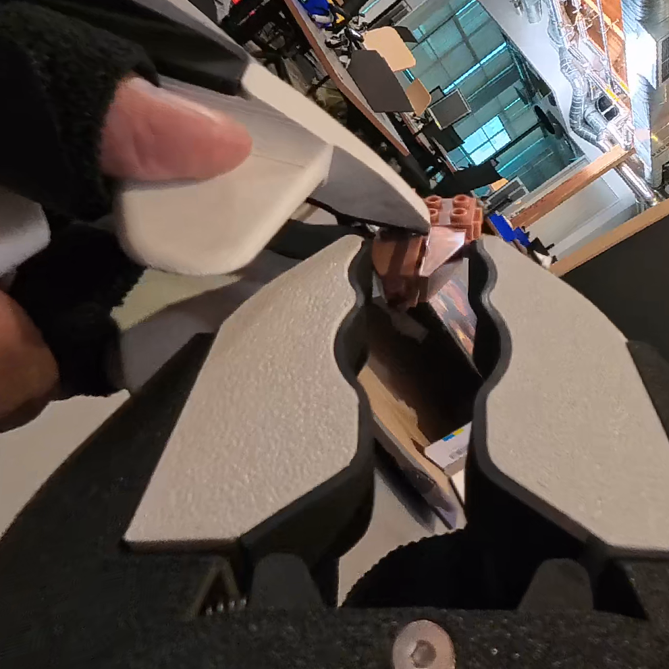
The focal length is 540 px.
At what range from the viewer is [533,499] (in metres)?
0.067

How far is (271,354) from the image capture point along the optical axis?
93 millimetres

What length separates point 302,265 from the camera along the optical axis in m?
0.115

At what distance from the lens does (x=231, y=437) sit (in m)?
0.080

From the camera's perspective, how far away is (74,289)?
135 mm

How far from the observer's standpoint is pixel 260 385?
0.088 metres

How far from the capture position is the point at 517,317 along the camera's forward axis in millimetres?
96

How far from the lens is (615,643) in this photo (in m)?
0.051

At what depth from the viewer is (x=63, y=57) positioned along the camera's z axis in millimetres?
90
